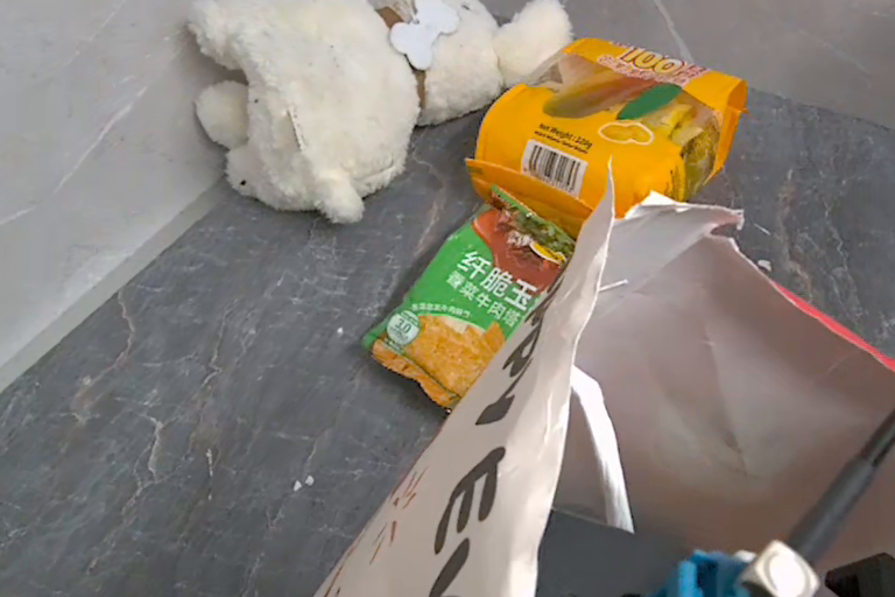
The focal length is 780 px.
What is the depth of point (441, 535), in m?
0.120
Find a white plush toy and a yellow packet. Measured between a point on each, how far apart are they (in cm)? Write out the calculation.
White plush toy: at (356, 68), depth: about 53.5 cm
Yellow packet: at (620, 112), depth: about 52.5 cm
Offset across the image: about 18.2 cm
Depth offset = 53.5 - 52.5 = 1.0 cm
Straight-line distance = sqrt(offset across the image^2 + depth offset^2) = sqrt(18.2^2 + 1.0^2) = 18.2 cm
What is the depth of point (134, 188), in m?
0.571
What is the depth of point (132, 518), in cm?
43.8
